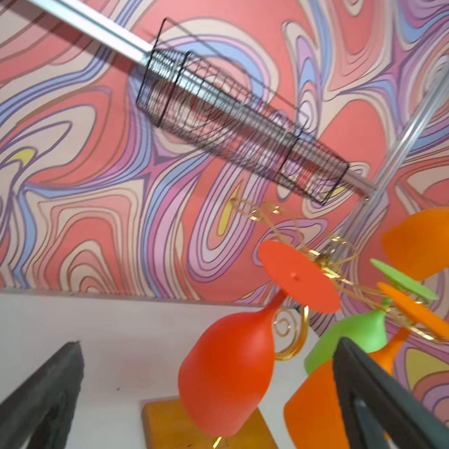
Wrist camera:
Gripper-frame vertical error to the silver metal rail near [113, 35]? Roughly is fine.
up by 12 cm
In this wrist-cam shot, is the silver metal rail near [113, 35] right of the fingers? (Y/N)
N
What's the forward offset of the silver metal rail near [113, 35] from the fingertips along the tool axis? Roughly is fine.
roughly 40 cm
